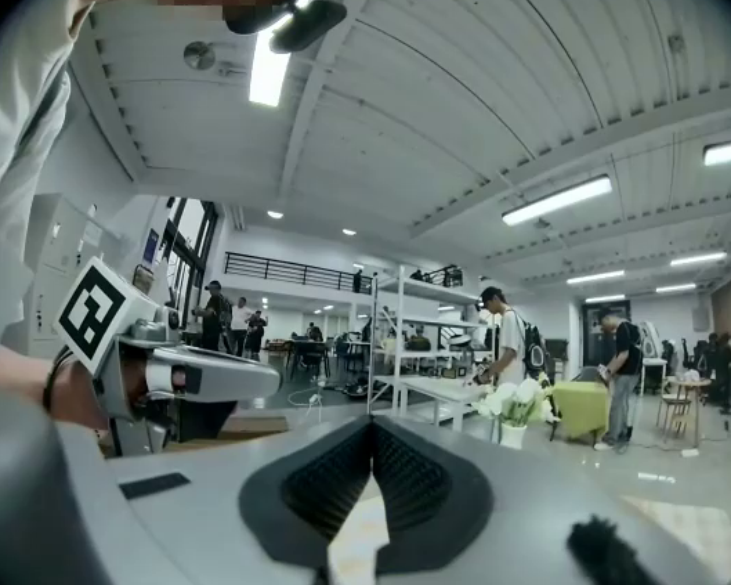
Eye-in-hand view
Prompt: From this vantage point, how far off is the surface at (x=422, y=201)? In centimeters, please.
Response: 258 centimeters

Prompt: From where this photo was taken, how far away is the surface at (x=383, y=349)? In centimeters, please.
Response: 247 centimeters

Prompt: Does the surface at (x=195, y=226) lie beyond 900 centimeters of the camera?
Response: no

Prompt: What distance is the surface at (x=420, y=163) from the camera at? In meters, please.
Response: 1.97 meters

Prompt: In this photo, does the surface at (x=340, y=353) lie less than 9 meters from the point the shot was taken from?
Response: yes

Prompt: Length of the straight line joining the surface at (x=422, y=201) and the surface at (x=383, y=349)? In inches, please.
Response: 78 inches

